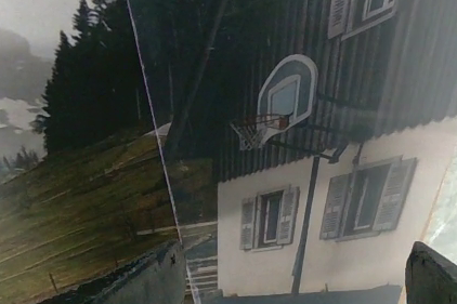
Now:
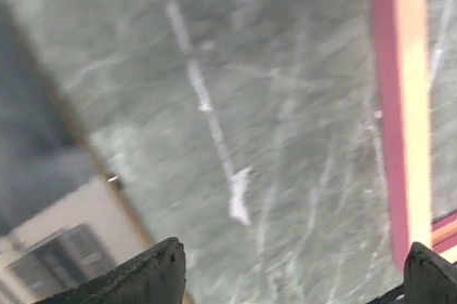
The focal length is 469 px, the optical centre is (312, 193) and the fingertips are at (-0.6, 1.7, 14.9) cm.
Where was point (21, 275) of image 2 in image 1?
[333, 193]
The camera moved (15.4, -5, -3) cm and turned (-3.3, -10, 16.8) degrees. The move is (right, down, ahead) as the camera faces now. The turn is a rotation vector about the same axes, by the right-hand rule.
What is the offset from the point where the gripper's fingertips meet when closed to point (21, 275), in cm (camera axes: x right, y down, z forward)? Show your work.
Match in image 1: (333, 193)
Lens distortion: small
With the camera's turn undone = (333, 193) rotated by (3.3, 10, -16.8) degrees = (411, 148)
Parallax in x = 411 - 21 = 390 px
Pixels from centre = 411 - 312 = 99 px
Depth = (focal length × move right - pixels from centre × move ahead) / parallax = (469 × 15.4 - 99 × (-3)) / 390 = (7222.6 - (-297)) / 390 = 7519.6 / 390 = 19.3 cm
Right of the camera = (x - centre x) × depth / focal length = (21 - 312) × 19.3 / 469 = -12.0 cm
Down from the camera = (y - centre y) × depth / focal length = (275 - 193) × 19.3 / 469 = 3.4 cm
From the fingertips = (right, down, depth) - fingertips = (-12.0, 3.4, 19.3) - (-0.6, 1.7, 14.9) = (-11.4, 1.7, 4.4) cm
Between the fingers? no
